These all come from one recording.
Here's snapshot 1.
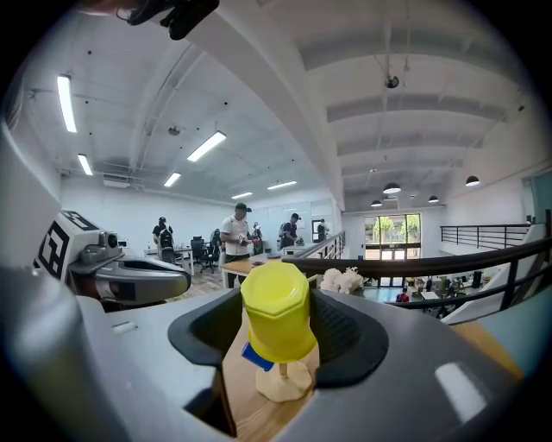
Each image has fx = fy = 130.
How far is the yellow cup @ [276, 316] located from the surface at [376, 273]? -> roughly 2.2 ft
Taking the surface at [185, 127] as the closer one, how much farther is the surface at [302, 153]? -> About 5.6 ft.
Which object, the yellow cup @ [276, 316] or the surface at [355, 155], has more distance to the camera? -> I'd go with the surface at [355, 155].
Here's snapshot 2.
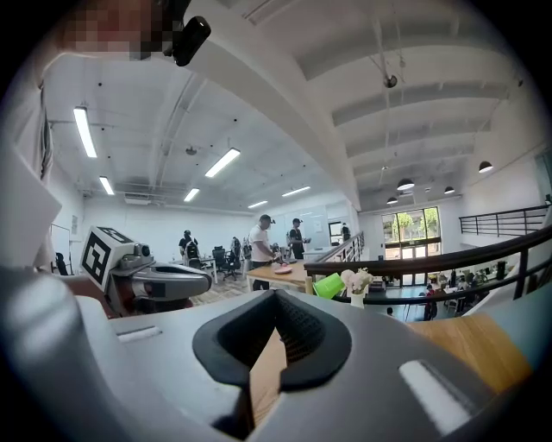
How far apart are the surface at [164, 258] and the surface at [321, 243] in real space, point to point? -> About 21.1 ft.
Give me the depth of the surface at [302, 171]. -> The depth is 16.5 ft.
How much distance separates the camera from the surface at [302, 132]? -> Maybe 3.5 ft.
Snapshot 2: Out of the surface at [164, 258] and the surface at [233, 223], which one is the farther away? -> The surface at [233, 223], it's more distant.
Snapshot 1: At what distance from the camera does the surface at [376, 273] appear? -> Around 1.7 ft.
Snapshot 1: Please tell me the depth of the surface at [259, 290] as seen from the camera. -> Around 0.3 ft.
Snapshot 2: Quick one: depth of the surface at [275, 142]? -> It's about 10.5 ft away.
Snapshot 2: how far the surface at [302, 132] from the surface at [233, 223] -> They're about 19.5 ft apart.
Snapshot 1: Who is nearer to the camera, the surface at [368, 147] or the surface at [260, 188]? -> The surface at [368, 147] sits closer.
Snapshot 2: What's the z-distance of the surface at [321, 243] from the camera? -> Estimated at 17.2 ft.
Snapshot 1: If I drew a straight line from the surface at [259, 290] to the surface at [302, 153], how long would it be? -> Somewhere around 15.5 ft.
